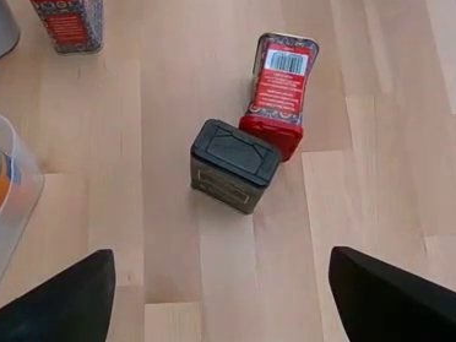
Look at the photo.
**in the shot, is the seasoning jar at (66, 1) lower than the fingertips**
no

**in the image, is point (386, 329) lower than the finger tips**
yes

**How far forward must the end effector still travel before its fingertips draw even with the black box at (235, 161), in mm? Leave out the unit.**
164

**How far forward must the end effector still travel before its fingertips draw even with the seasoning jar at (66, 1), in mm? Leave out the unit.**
254

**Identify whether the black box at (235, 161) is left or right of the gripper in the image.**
right

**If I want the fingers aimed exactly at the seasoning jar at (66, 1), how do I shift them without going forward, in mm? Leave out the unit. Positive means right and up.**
-104, +92

